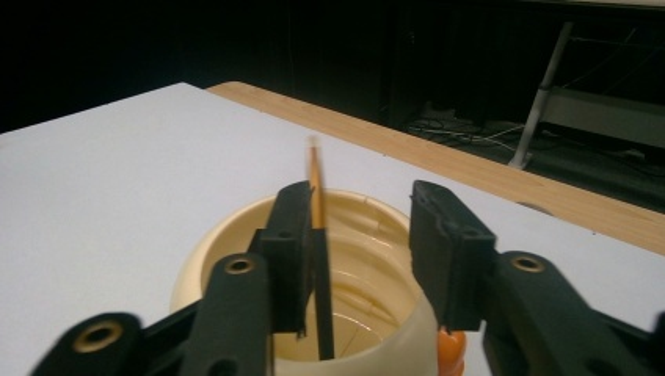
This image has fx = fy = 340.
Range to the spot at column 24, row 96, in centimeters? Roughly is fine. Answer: roughly 79 centimeters
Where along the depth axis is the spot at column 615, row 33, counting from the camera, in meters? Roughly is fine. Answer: roughly 1.34 meters
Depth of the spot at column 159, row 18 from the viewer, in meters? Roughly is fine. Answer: roughly 0.99 meters
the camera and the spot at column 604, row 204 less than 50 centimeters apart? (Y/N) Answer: Y
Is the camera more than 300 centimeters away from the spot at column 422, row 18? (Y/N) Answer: N
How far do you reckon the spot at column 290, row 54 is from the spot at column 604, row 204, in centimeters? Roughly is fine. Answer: roughly 146 centimeters
